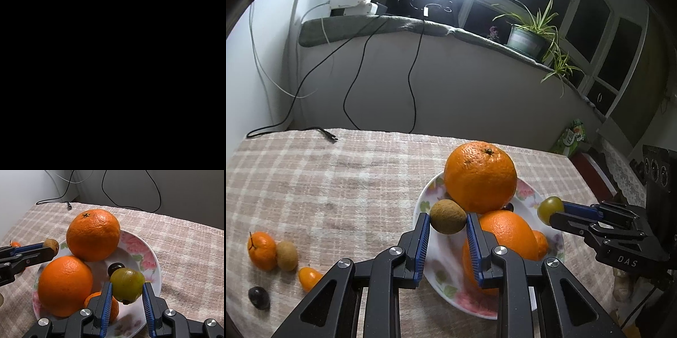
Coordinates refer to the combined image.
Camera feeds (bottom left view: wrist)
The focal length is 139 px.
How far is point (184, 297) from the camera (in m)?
0.163
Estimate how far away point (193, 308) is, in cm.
15.1
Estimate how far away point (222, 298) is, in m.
0.150
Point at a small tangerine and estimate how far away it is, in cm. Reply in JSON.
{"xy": [114, 310], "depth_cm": 13.6}
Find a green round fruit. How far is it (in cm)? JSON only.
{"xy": [127, 284], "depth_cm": 11.7}
